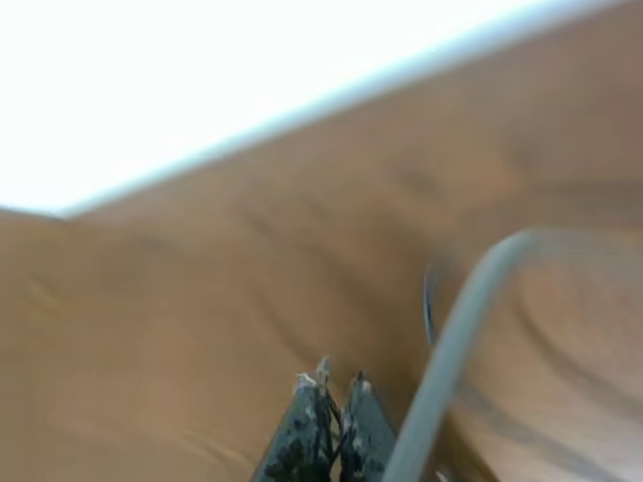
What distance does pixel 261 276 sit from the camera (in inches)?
21.09

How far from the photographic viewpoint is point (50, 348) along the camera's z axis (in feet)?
2.759

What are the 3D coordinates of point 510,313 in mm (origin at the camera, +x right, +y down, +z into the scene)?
(129, 49, 367)

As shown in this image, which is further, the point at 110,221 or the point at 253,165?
the point at 110,221

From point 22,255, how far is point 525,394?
2.690 ft

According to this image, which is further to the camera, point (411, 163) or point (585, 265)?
point (411, 163)

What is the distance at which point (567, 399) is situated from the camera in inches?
13.35

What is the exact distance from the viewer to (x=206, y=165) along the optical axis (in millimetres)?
610

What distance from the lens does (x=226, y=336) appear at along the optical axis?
0.563 m

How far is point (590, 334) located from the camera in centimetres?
33.4

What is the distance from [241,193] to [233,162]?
0.039 m

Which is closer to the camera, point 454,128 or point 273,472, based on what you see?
point 273,472

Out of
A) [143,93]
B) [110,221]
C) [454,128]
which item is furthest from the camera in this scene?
[110,221]

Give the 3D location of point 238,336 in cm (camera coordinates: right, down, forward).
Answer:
(-8.5, 9.7, 55.1)

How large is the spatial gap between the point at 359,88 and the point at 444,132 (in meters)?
0.099

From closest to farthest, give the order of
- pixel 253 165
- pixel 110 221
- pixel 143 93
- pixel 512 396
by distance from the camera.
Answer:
pixel 512 396 < pixel 143 93 < pixel 253 165 < pixel 110 221

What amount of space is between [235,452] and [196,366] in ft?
0.340

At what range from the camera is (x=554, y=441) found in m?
0.342

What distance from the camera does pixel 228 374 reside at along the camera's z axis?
55.6 cm

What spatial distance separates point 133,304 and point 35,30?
0.377 metres

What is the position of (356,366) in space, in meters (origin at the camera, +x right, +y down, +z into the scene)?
(0.029, 0.105, 0.450)

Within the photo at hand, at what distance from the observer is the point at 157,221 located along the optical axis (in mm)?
669

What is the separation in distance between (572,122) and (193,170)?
16.39 inches
